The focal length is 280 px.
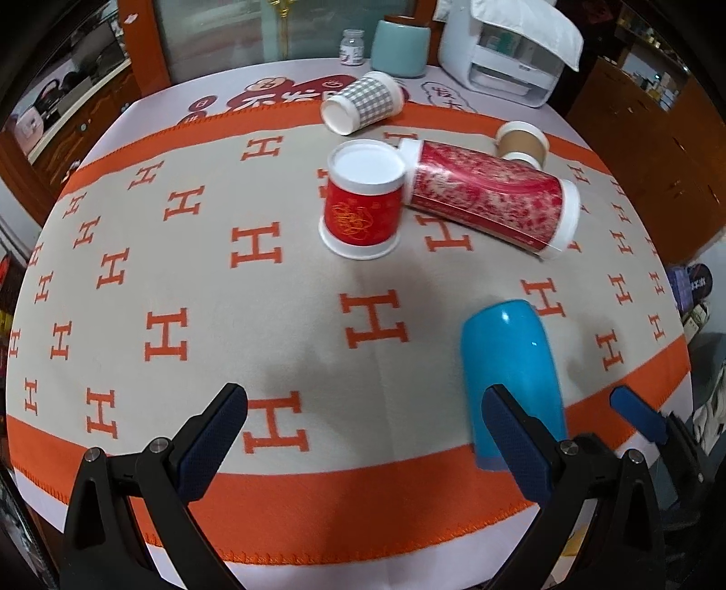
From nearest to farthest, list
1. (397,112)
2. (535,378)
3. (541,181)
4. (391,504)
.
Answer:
(535,378), (391,504), (541,181), (397,112)

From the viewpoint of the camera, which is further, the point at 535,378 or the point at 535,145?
the point at 535,145

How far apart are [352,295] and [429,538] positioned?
20.2cm

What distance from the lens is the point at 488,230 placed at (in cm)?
23.3

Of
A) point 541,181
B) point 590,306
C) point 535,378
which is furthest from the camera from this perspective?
point 590,306

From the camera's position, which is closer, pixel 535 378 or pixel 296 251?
pixel 535 378

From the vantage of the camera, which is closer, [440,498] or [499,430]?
[499,430]

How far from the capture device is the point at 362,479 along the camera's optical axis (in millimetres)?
166

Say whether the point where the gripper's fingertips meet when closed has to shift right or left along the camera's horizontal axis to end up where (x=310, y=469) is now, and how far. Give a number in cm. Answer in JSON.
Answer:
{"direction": "left", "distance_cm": 3.5}

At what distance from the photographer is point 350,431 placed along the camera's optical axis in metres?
0.179

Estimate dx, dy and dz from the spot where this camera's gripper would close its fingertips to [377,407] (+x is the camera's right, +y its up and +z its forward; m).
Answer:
(0.012, -0.035, 0.057)

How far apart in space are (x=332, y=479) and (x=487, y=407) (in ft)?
0.400

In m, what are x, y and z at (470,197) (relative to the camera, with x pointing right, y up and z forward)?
(0.091, 0.091, 0.206)

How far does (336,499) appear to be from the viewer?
0.521ft

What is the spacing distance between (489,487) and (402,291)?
17.5 centimetres

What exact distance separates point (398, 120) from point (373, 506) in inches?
17.18

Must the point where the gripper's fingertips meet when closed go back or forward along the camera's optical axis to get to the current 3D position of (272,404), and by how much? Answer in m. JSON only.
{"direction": "forward", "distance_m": 0.051}

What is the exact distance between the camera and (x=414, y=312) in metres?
0.217

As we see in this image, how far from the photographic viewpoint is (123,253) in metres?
0.215

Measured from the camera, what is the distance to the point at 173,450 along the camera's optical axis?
2.48 inches

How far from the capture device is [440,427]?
0.185 meters

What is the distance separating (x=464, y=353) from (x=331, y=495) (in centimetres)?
13.4

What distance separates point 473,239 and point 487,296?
6.1 cm

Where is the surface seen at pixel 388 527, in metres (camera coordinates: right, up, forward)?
(0.020, -0.156, 0.152)

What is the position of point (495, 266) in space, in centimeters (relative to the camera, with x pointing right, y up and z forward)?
(12.9, 4.0, 24.3)

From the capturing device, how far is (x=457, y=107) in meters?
0.376

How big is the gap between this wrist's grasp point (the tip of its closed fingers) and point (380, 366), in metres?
0.070
